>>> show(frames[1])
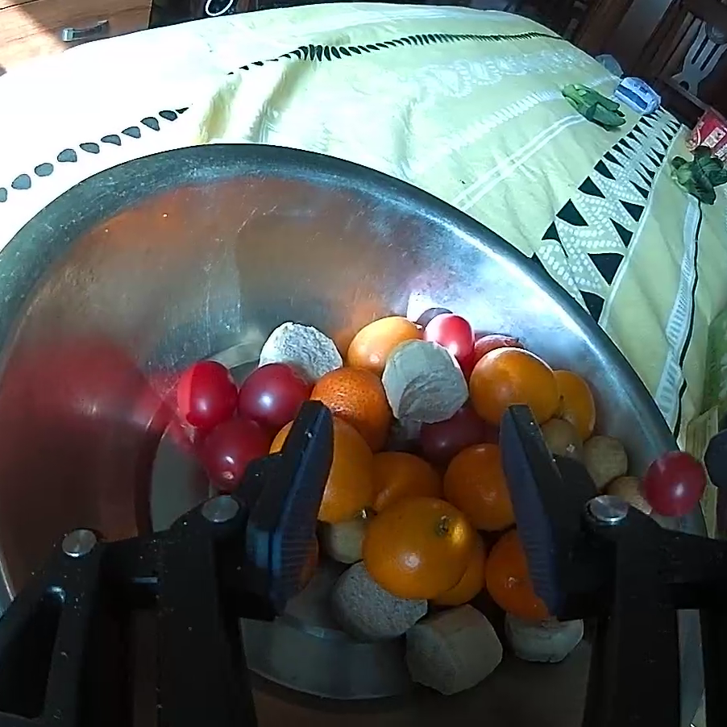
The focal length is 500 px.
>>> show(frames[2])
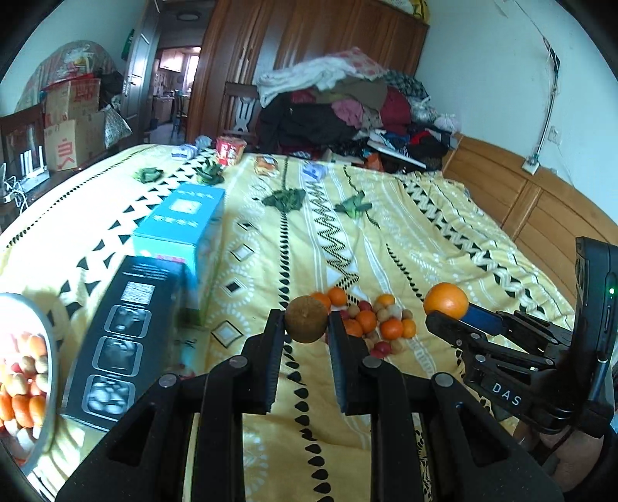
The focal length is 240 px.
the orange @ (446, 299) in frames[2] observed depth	17.1 cm
